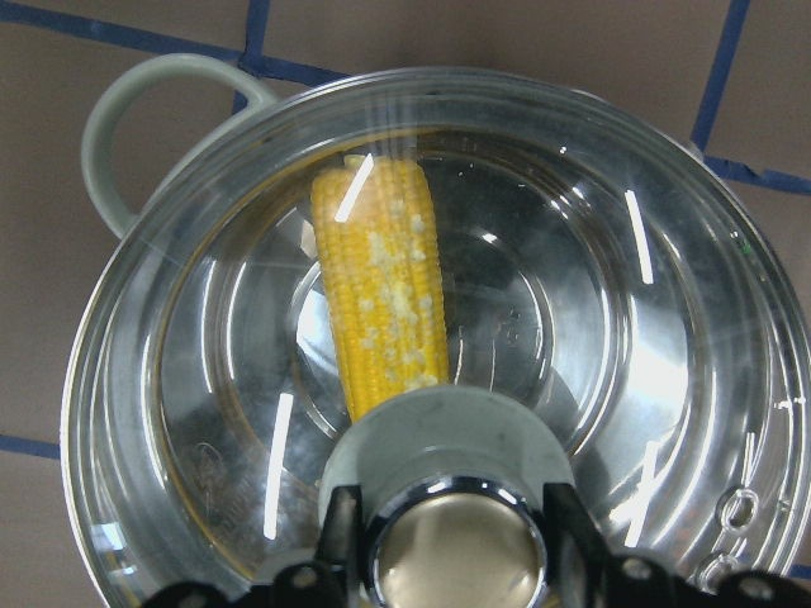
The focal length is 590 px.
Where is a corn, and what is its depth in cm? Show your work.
Pixel: (373, 208)
Opposite edges: (326, 292), (440, 274)
Apparent span = sqrt((440 - 326)^2 + (292 - 274)^2) = 115 px
Real span: about 4.8 cm
Depth = focal length * real span / apparent span = 590 * 4.8 / 115 = 24.6 cm
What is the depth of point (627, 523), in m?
0.244
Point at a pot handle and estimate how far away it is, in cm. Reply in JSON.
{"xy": [117, 100], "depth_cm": 18.9}
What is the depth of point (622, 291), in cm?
26.0
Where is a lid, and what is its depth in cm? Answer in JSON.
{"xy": [615, 297], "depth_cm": 26.6}
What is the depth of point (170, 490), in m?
0.222
